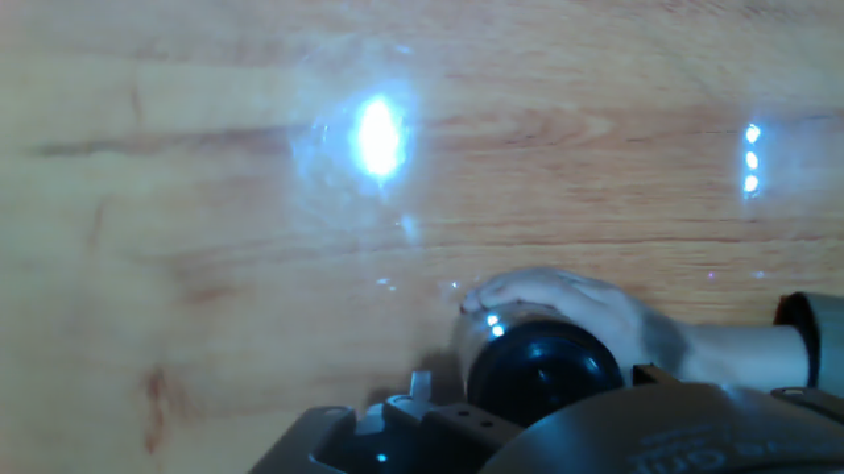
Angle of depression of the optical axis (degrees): 88
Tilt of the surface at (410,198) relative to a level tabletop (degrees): 0
